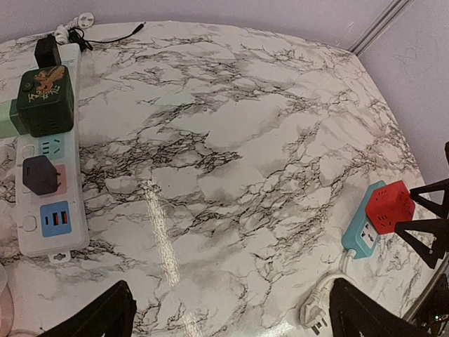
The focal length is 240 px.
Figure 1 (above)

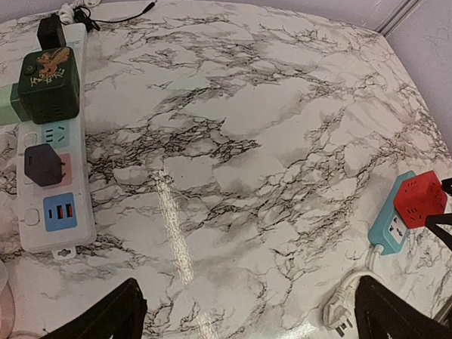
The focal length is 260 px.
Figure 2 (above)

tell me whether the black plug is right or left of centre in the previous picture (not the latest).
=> left
